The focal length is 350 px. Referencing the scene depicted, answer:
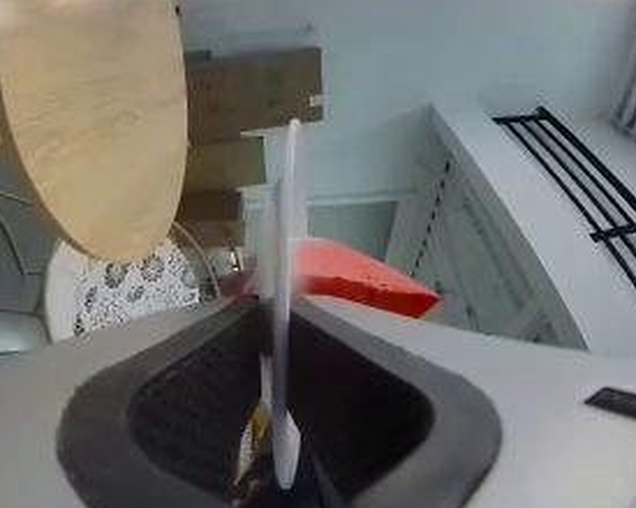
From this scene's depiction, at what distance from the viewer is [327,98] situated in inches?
106.83

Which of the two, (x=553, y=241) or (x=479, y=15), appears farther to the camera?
(x=479, y=15)

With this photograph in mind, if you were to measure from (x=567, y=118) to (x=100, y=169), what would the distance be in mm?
4156

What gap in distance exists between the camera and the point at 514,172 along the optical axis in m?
2.331

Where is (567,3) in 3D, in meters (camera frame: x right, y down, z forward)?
(2.334, -1.972, 2.239)

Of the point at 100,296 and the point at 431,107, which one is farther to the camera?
the point at 431,107

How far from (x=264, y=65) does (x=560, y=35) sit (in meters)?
2.732

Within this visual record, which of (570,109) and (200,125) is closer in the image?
(200,125)

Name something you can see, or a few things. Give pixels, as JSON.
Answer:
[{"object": "plate", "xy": [290, 229]}, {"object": "watermelon", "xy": [355, 275]}]

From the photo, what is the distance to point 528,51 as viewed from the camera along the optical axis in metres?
2.558

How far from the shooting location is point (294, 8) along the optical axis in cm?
212.1

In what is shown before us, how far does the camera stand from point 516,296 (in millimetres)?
2442

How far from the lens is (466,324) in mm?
3228

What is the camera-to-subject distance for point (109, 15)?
31.6 cm

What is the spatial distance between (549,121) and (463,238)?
4.705 ft

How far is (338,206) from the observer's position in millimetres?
3754

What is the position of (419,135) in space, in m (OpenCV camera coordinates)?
(0.977, -1.061, 3.102)
